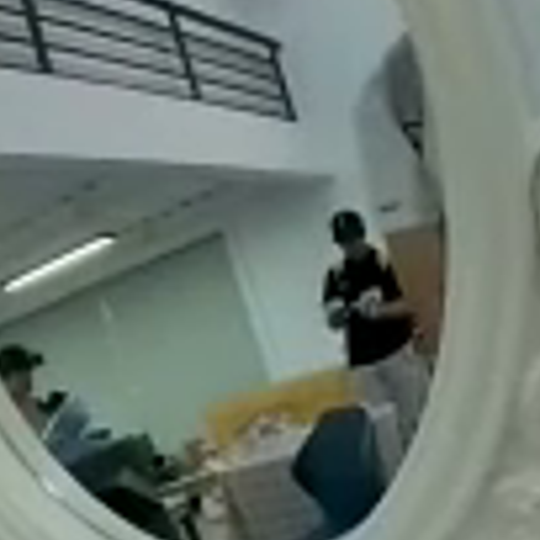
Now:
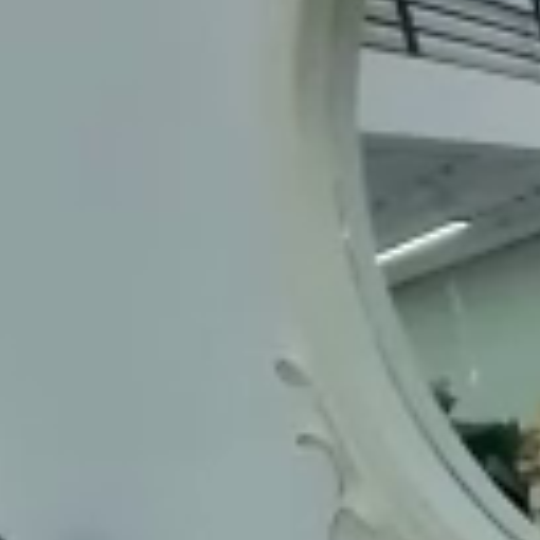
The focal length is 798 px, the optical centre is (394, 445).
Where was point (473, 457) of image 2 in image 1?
[67, 466]
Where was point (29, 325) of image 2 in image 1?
out of view
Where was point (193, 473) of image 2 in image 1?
out of view
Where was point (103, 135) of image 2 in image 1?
out of view
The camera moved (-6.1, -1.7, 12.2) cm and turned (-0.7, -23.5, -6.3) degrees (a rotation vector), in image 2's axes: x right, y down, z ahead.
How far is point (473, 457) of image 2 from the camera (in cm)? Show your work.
Same point in image 1: (67, 466)
Lens distortion: too large to triangulate
Estimated depth ≈ 58.6 cm
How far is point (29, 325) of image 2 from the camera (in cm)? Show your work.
Same point in image 1: out of view, so can't triangulate
Estimated depth ≈ 101.0 cm
